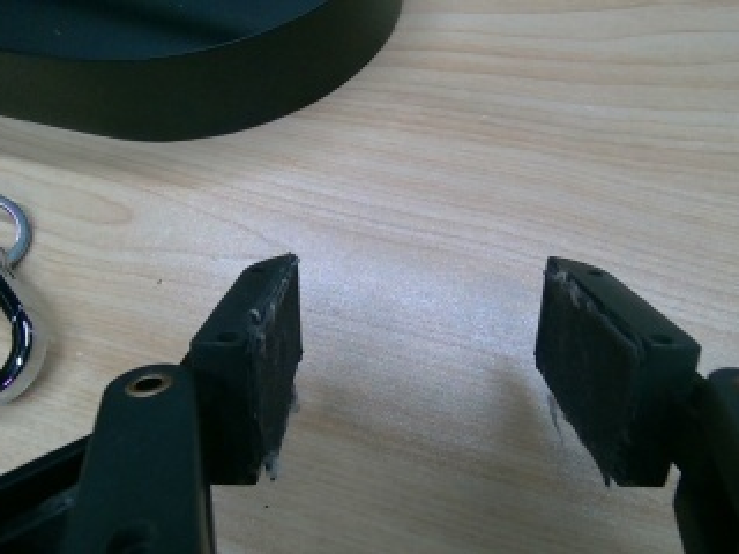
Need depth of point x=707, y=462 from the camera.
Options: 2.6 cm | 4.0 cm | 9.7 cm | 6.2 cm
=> 6.2 cm
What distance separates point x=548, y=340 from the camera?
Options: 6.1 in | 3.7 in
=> 3.7 in
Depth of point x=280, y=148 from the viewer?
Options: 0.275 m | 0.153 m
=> 0.153 m
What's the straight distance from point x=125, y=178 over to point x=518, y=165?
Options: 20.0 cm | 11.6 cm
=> 11.6 cm
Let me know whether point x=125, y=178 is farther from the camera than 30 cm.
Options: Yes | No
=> No
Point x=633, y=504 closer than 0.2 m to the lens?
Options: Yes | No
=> Yes
